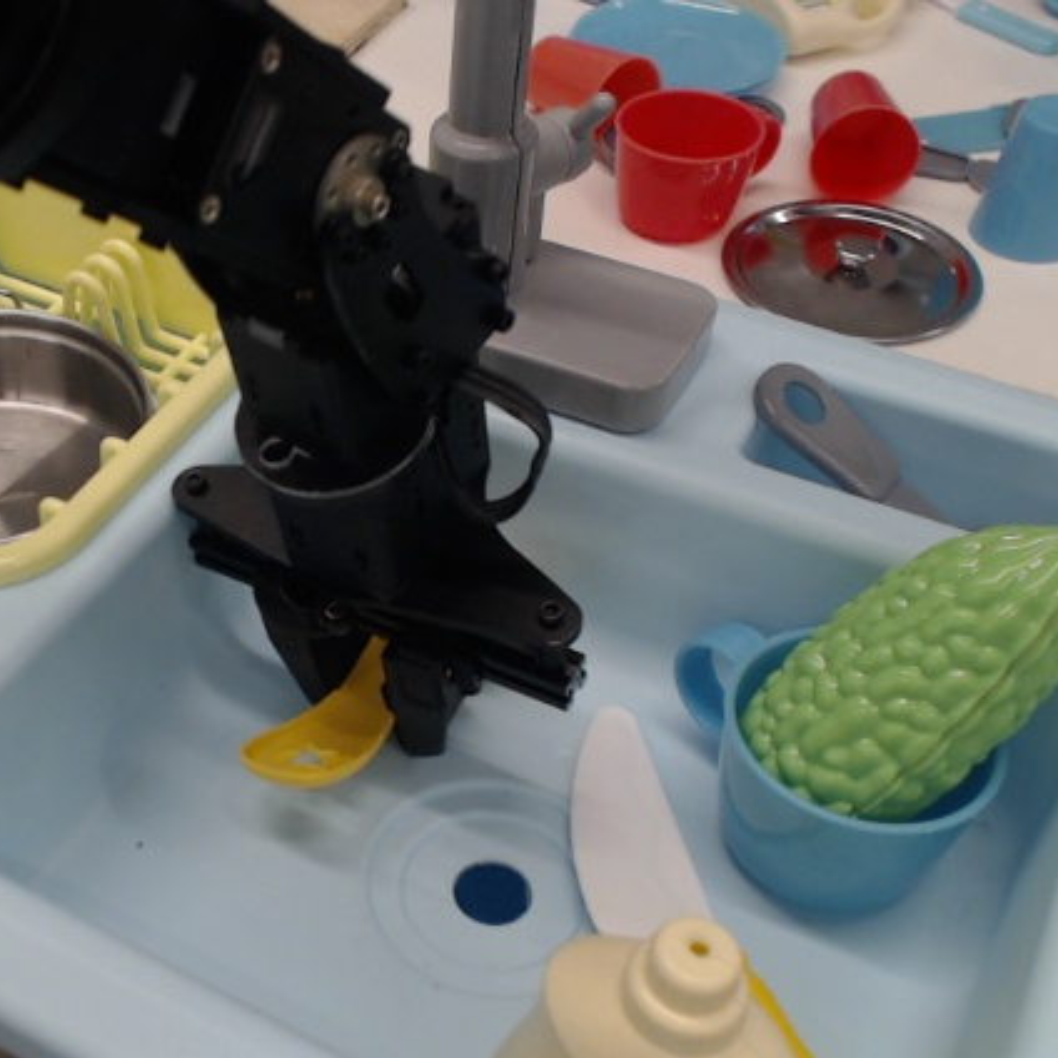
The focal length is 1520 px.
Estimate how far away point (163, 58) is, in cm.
20.2
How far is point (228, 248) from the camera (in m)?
0.223
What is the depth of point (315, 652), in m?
0.369
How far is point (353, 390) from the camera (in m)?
0.277
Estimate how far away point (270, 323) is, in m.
0.270
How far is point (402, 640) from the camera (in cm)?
34.4
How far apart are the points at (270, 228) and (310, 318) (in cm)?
4.3
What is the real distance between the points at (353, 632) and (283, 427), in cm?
10.0
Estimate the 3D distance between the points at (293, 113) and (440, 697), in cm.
15.9
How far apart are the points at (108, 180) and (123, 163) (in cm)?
0.3
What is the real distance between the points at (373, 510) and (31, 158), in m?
0.135
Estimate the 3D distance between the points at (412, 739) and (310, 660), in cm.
3.2
